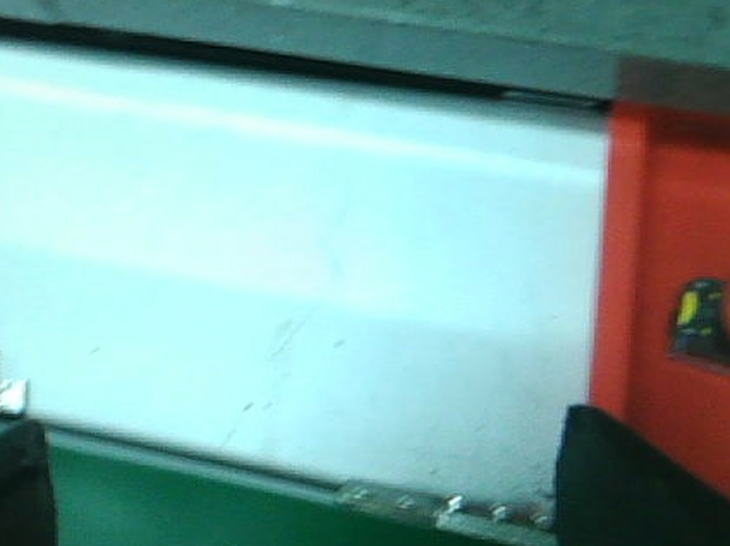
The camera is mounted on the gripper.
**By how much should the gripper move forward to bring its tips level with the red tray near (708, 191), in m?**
0.238 meters from the fingertips.

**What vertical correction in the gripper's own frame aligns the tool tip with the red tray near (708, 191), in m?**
The gripper should go 0.030 meters down.

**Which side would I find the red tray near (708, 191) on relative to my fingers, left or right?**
That's right.

